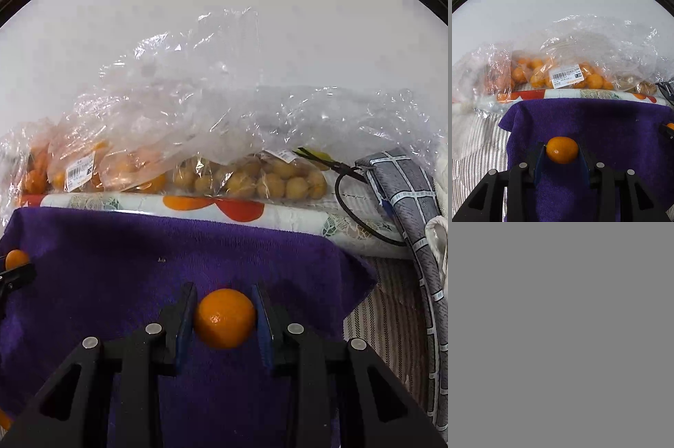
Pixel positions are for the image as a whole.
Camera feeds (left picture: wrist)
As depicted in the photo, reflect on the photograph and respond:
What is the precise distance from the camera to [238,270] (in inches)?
5.68

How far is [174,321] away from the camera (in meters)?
0.081

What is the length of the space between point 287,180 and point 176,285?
0.444 ft

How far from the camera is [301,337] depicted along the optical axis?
69 mm

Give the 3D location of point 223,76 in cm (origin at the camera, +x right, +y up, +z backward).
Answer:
(-0.1, 13.2, -15.7)

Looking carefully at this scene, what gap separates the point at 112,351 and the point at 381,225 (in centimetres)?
21.1

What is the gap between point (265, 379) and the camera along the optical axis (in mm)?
104

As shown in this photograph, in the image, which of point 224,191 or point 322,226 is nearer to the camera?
point 322,226

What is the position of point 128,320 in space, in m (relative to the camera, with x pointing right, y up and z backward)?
(-0.069, -0.069, -0.131)

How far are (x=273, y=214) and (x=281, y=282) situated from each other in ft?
0.170

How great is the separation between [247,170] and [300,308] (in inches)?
5.03

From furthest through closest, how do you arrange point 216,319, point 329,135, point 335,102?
1. point 329,135
2. point 335,102
3. point 216,319

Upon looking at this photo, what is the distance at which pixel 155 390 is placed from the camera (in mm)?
48

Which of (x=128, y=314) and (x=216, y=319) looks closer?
(x=216, y=319)

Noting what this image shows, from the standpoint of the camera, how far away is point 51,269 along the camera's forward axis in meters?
0.153

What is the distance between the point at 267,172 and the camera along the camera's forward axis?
19.2 cm

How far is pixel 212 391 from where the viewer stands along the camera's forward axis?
0.333 feet
